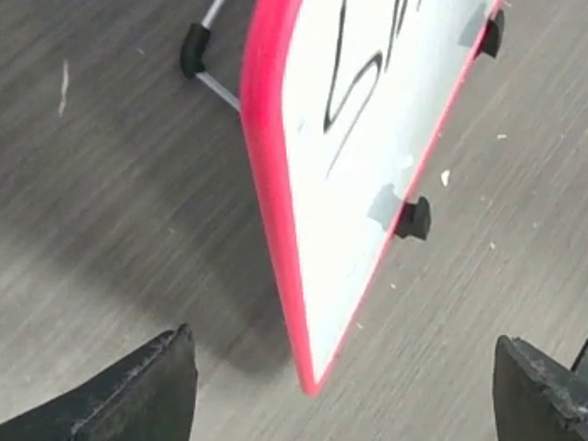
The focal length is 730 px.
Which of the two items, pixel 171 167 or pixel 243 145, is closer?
pixel 171 167

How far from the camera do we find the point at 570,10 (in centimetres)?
55.6

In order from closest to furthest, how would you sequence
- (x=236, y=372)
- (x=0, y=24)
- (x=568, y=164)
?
(x=0, y=24) < (x=236, y=372) < (x=568, y=164)

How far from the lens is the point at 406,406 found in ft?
1.438

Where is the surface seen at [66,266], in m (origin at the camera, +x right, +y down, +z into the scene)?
(-0.100, 0.021, 0.330)

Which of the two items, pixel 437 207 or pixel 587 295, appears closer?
pixel 437 207

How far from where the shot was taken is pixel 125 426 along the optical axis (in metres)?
0.104

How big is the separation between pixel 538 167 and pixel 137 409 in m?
0.466

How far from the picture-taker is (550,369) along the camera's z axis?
11.6 cm

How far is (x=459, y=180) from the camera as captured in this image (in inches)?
18.75

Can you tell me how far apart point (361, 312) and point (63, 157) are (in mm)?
186

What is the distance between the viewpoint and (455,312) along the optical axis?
0.467 m

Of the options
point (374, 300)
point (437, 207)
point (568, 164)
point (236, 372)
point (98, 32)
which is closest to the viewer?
point (98, 32)

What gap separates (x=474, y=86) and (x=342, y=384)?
0.221 meters

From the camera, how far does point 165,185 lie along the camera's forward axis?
0.359 meters

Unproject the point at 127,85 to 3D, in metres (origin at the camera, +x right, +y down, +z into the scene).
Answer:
(-0.077, -0.063, 0.351)

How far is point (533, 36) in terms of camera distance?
0.529 metres

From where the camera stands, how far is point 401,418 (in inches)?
17.15

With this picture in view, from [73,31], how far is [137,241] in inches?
3.88

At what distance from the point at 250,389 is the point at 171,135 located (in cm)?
13.5

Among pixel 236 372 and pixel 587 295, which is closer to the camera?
pixel 236 372

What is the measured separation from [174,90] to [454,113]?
0.649 ft

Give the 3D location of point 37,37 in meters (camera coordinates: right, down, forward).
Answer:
(-0.110, -0.079, 0.330)
